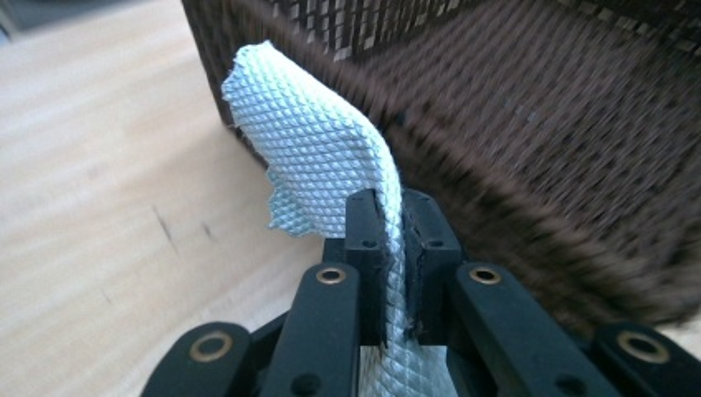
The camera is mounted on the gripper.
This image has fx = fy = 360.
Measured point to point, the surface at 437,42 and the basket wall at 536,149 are fourteen centimetres apart.
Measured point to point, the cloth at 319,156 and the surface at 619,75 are thirty-four centimetres apart.
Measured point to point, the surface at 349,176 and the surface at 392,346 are five centimetres apart.
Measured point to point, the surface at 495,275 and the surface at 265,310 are fifteen centimetres apart.
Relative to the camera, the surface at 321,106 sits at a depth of eleven centimetres.
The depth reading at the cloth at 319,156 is eleven centimetres.
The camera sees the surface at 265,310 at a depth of twenty centimetres.
